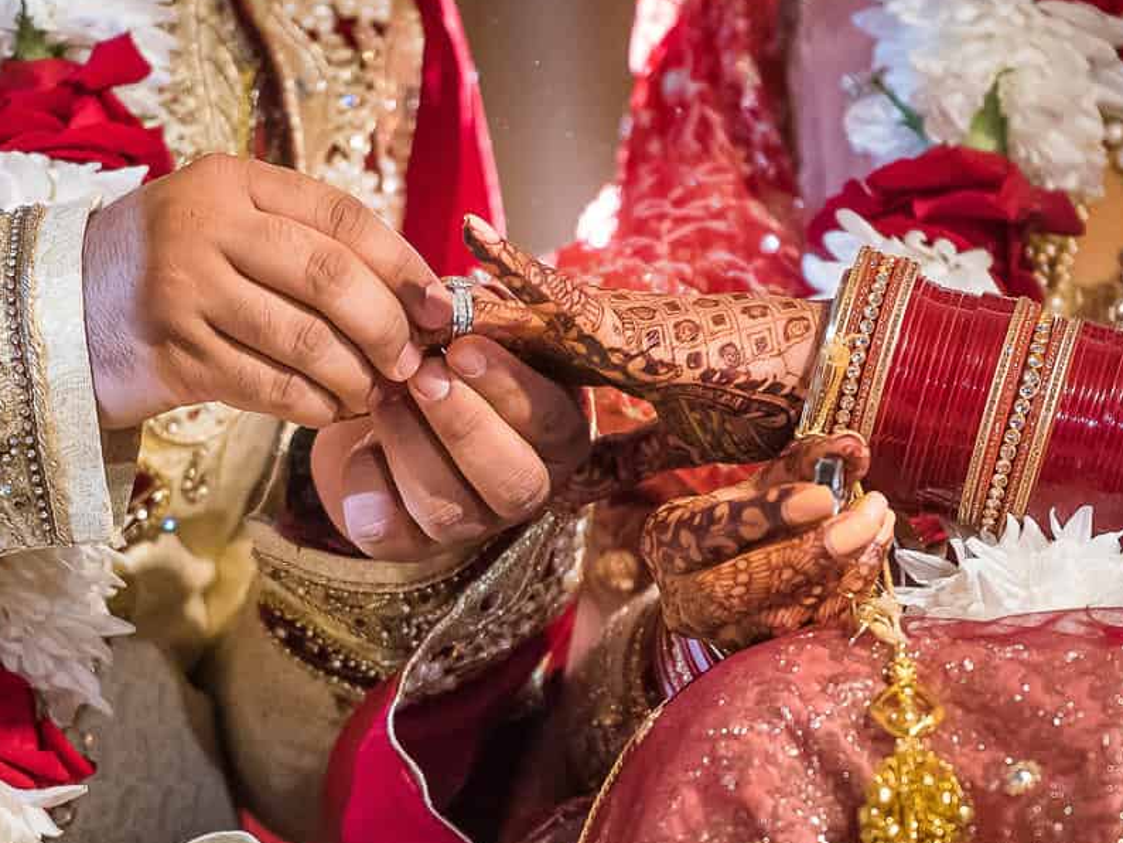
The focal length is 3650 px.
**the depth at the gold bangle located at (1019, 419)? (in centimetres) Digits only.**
116.5

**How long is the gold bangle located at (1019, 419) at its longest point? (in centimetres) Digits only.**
7.5

